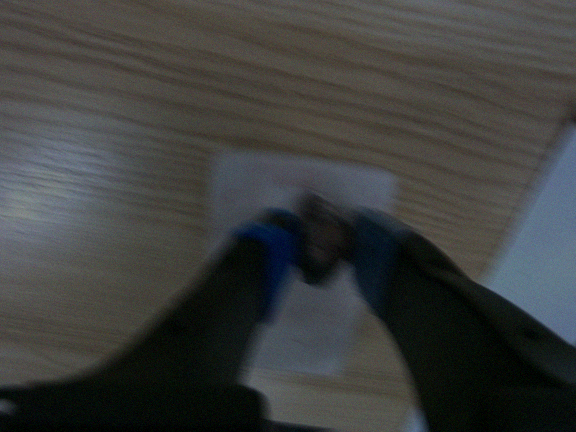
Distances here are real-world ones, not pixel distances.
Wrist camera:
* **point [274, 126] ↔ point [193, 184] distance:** 3.8cm
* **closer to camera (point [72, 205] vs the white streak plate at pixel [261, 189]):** the white streak plate at pixel [261, 189]
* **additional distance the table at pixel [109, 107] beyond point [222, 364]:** 3.7cm
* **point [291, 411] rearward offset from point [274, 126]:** 7.8cm
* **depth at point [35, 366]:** 19.2cm
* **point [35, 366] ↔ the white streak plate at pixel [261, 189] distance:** 17.4cm
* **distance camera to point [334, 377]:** 18.5cm
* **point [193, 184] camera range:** 13.4cm
